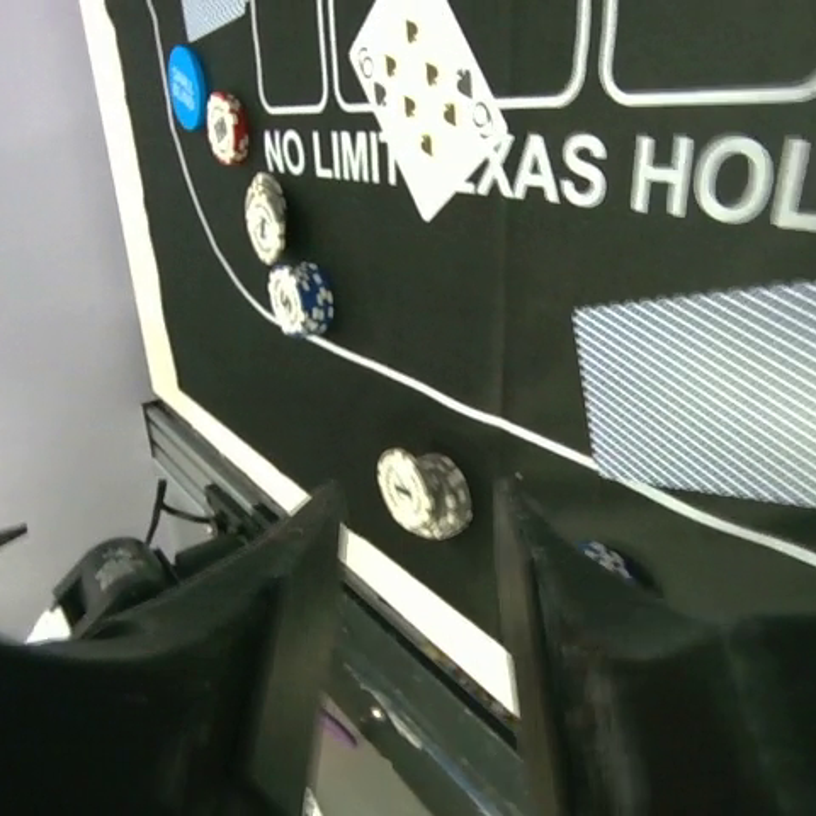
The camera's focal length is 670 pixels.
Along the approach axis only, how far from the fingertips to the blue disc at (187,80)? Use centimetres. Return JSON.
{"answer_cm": 36.0}

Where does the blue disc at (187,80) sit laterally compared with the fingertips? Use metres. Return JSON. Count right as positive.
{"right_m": -0.159}

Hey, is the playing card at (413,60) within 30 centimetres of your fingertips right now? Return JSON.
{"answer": true}

